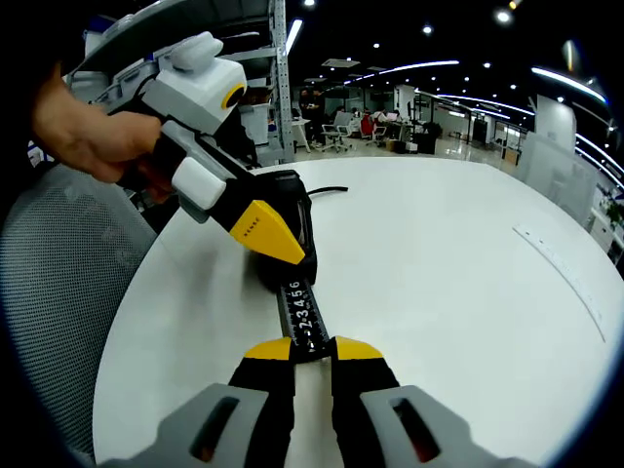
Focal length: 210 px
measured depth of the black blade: 0.139 m
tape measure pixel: [289, 210]
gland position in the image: Not visible
